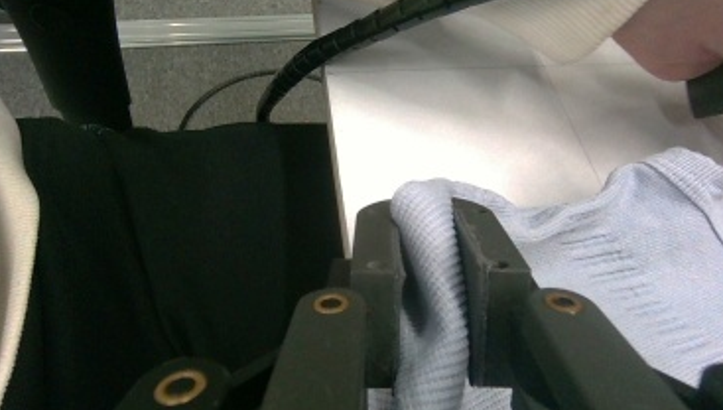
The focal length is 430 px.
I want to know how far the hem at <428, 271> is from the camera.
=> 90 mm.
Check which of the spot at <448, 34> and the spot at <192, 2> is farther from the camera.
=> The spot at <192, 2>.
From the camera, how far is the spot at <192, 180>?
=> 244 mm.
